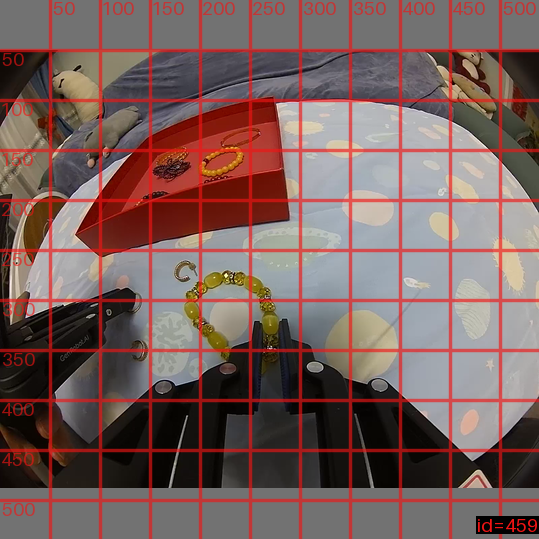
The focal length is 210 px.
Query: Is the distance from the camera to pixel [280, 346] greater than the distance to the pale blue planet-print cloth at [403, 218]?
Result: no
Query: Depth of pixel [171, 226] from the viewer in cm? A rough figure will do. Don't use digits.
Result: sixteen centimetres
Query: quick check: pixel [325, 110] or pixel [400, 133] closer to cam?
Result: pixel [400, 133]
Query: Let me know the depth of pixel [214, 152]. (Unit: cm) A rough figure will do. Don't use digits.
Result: twenty-five centimetres
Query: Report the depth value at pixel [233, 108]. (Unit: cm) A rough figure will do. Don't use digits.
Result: twenty-five centimetres
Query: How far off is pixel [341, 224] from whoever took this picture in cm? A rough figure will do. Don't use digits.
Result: fifteen centimetres
